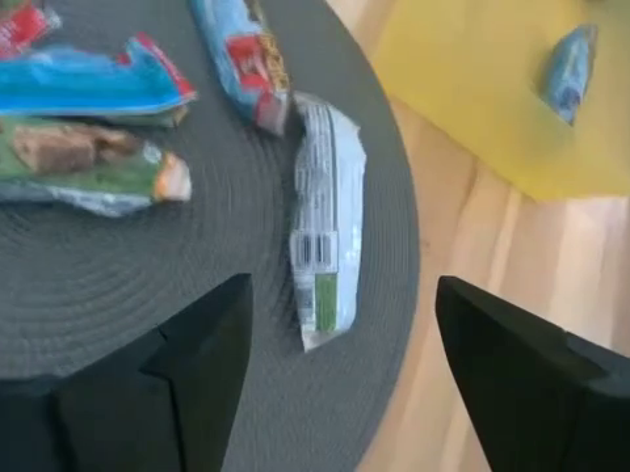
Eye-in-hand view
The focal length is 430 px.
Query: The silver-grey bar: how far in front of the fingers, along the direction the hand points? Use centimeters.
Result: ~9.3 cm
